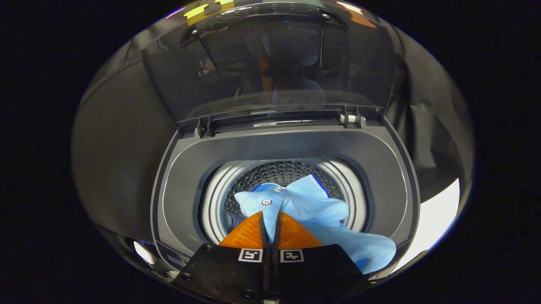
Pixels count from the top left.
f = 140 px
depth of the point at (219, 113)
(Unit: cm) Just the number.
20.4
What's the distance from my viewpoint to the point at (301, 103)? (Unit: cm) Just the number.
19.4
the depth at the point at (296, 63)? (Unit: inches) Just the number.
5.3
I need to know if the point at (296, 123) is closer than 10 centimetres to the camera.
no
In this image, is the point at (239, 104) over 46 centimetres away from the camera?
no
